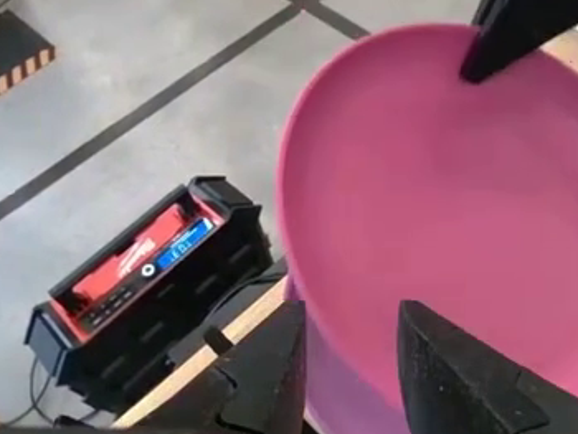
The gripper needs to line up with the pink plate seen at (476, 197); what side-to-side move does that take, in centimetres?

7.0 cm right

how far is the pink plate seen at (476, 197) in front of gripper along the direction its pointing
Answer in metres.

0.152 m

